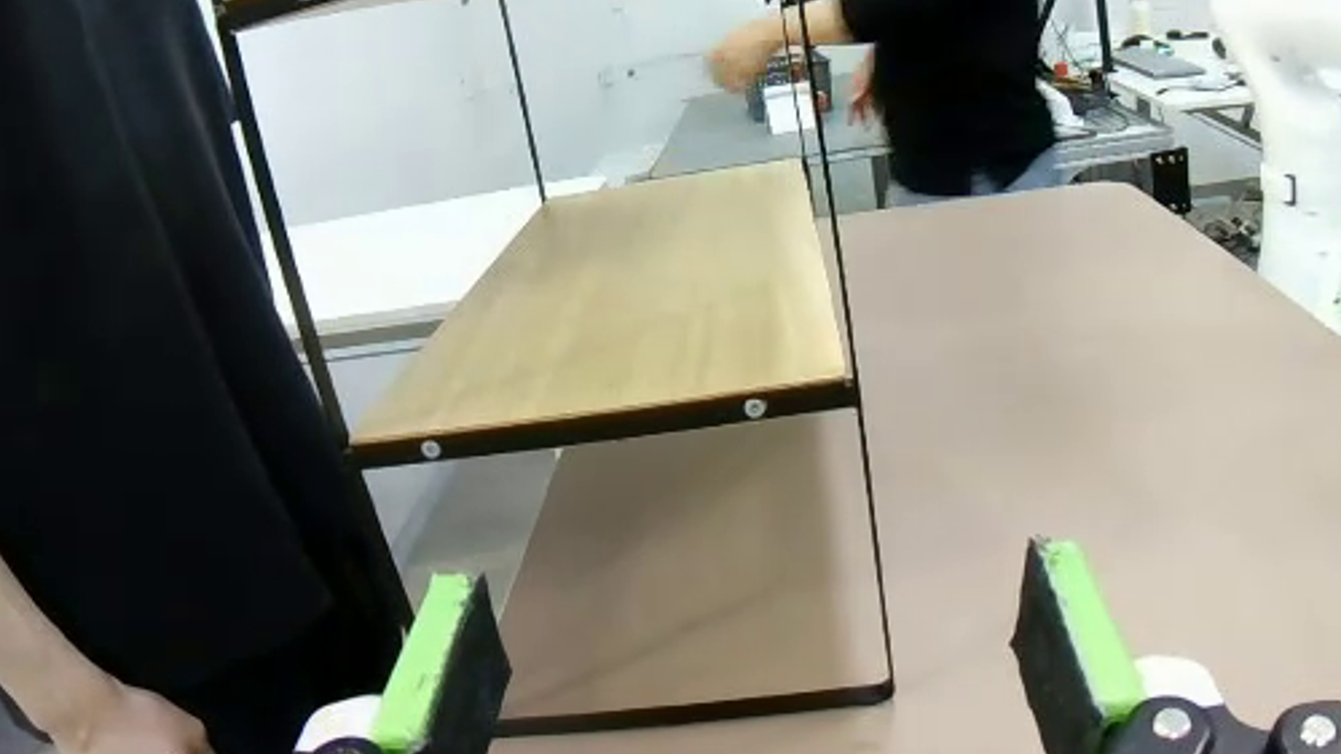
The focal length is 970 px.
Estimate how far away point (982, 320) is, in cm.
77.2
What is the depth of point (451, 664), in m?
0.118
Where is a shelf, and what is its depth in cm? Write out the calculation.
Position in the image: (626, 307)
Endpoints: (427, 338), (830, 279)
Span in the image = sqrt((830 - 427)**2 + (338 - 279)**2) = 407 px
Real span ~ 19.6 cm
Distance = focal length * real span / span in the image = 970 * 19.6 / 407 = 46.7 cm
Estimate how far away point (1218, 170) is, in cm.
345.4
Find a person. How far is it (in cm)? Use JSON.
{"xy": [12, 173], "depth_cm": 43.0}
